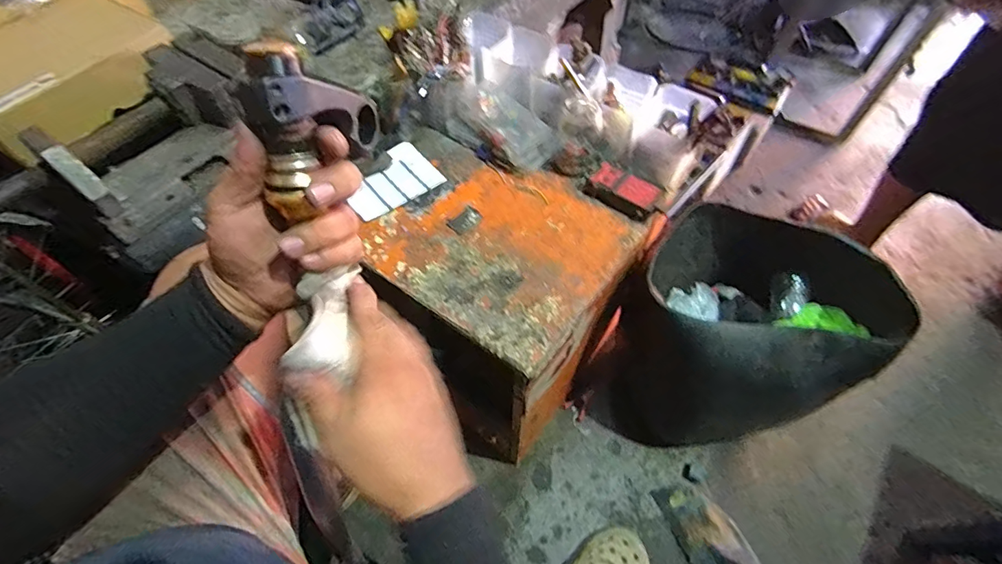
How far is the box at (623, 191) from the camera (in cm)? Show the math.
Endpoints: (590, 175), (657, 209)
Actual span ≈ 10.8 cm
Span in pixels = sqrt((657 - 590)^2 + (209 - 175)^2) = 75 px
Focal length ≈ 470 px
Depth = focal length * actual span / span in pixels = 470 * 10.8 / 75 = 67.7 cm
